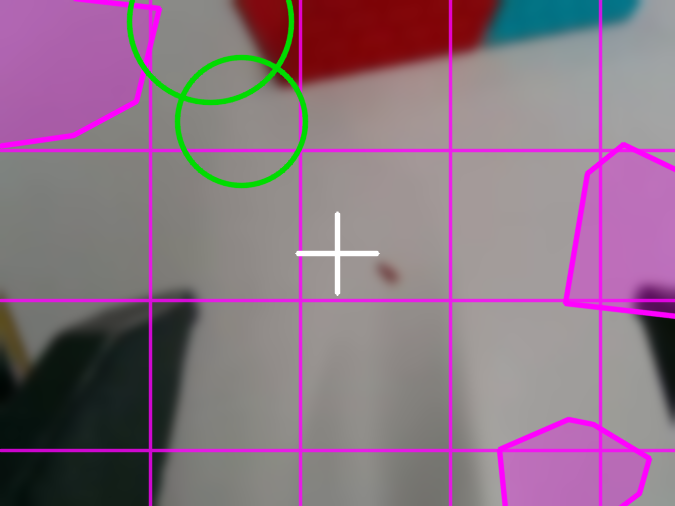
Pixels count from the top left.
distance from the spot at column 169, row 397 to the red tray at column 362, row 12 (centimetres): 13.9
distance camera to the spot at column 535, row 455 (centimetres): 14.4
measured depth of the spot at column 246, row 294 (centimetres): 15.8
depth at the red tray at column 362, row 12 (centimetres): 19.0
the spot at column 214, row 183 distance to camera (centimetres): 17.5
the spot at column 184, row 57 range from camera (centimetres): 19.9
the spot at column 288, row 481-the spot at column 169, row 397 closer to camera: spot at column 169, row 397
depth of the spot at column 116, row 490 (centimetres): 7.1
